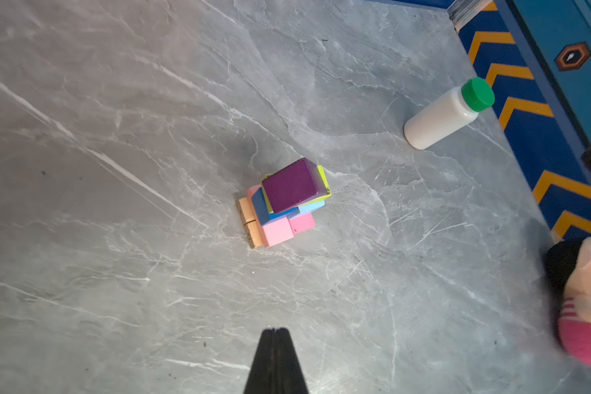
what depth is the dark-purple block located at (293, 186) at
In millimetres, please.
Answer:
210 millimetres or so.
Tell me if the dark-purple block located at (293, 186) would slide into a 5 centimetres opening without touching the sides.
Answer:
Yep
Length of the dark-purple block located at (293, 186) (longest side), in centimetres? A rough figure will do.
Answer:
Roughly 5 centimetres.
